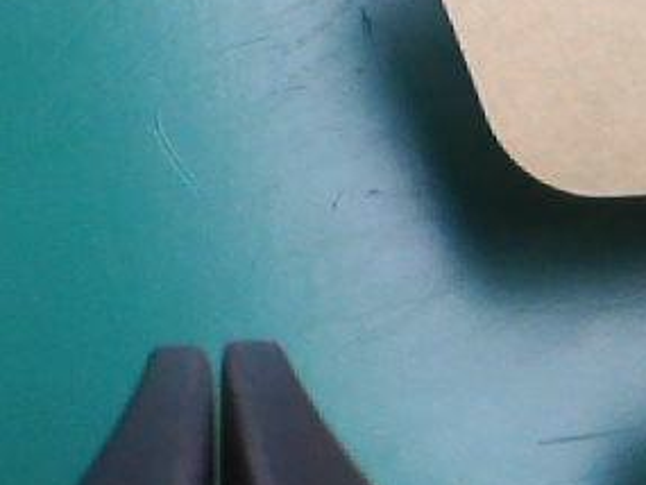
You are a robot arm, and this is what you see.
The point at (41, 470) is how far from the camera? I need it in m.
0.228 m

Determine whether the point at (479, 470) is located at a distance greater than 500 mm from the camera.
no

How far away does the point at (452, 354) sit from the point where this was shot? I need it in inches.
9.2 in

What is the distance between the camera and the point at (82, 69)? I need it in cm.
24.8 cm

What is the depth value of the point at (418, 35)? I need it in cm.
24.9 cm

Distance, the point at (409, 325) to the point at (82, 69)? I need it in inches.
3.6 in

